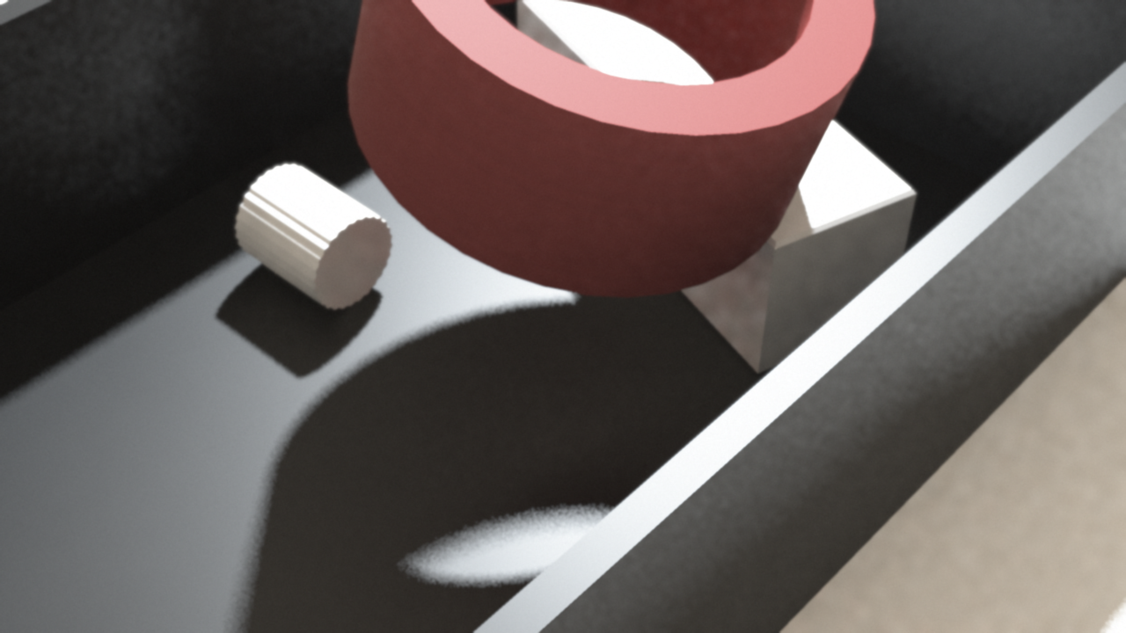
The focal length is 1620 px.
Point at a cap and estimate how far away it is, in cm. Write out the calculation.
Pixel: (313, 236)
Edge pixels: (248, 192), (378, 278)
Apparent size = sqrt((378 - 248)^2 + (278 - 192)^2) = 156 px
True size ≈ 3.7 cm
Depth = focal length * true size / apparent size = 1620 * 3.7 / 156 = 38.4 cm
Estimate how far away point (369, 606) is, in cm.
32.8
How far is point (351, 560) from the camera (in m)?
0.336
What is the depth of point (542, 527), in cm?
34.3
